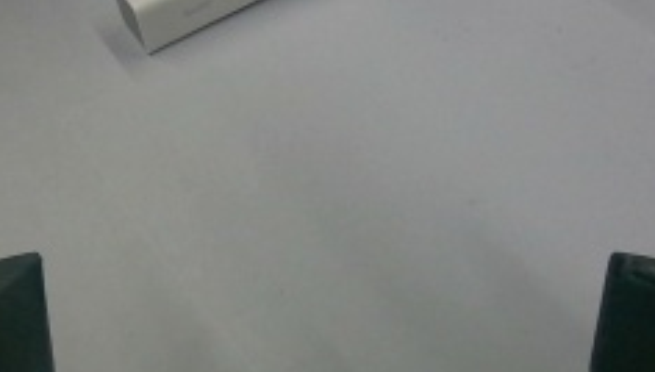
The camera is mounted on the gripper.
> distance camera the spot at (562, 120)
0.194 m.
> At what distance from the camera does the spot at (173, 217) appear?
0.166 m.
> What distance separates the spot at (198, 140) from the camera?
0.182 m.
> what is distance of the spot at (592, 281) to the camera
0.165 m.
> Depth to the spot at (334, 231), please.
0.168 m.
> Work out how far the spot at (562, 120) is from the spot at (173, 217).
0.121 m.
